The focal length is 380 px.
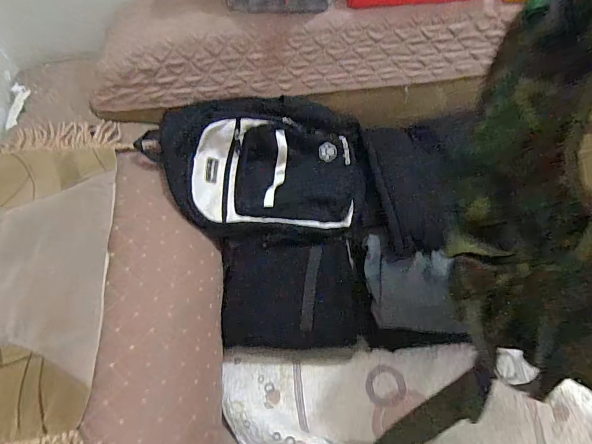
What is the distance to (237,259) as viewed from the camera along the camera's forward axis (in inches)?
34.11

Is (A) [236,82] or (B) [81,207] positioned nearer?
(B) [81,207]

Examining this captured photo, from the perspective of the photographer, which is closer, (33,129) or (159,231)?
(159,231)

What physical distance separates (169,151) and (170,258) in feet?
0.781

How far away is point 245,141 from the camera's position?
87.4 cm

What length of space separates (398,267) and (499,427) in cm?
38.1

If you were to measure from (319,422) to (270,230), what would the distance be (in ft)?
1.345

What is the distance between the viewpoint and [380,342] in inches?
33.12

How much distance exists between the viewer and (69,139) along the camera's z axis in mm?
850

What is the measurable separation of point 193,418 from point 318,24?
0.805 metres

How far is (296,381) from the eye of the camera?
0.825 m

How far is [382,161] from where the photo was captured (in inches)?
35.57

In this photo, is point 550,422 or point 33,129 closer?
point 550,422

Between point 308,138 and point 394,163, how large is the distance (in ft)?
0.694

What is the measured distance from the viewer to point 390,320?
33.44 inches

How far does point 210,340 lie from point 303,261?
25.6 cm

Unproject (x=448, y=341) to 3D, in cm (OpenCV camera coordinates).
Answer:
(33.3, 26.0, 83.2)

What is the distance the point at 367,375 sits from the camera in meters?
0.822

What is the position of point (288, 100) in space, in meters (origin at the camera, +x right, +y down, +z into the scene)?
(-0.018, -0.280, 0.880)

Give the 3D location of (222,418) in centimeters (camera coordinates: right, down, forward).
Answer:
(-15.1, 40.4, 78.7)

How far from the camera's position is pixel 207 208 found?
2.769 feet
